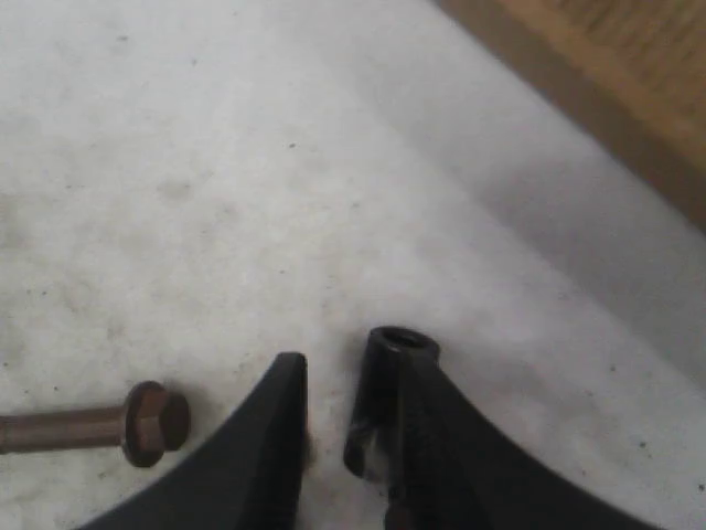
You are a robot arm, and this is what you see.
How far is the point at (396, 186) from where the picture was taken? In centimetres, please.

13.7 centimetres, roughly.

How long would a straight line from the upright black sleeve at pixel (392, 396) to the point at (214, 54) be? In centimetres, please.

Roughly 9.4 centimetres.

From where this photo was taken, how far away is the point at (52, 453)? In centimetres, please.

15.1 centimetres, roughly.

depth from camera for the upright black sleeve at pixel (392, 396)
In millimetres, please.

I'd say 125 millimetres.

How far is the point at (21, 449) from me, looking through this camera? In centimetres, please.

That's 14.2 centimetres.

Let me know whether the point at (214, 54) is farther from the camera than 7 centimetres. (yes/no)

yes

